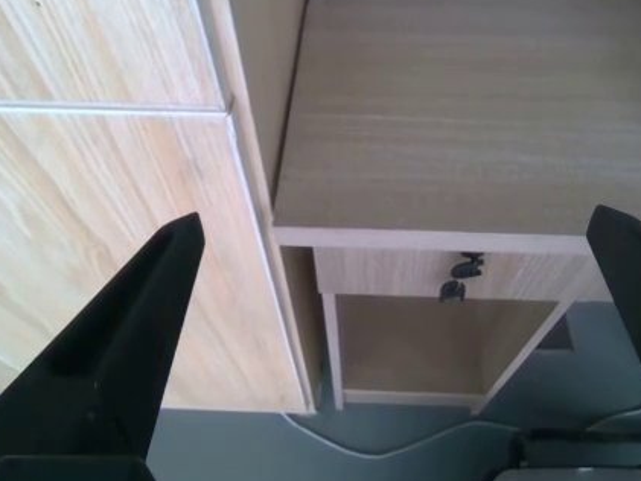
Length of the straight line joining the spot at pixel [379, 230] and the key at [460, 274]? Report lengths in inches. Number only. 3.8
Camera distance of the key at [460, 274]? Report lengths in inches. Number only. 17.7
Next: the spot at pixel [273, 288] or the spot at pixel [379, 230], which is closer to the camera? spot at pixel [379, 230]
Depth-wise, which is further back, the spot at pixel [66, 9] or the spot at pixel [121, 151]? spot at pixel [121, 151]
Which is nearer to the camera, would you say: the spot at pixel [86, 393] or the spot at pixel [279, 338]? spot at pixel [86, 393]
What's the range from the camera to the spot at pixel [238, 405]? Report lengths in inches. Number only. 37.0
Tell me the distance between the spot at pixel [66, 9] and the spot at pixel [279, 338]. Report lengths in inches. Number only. 17.8
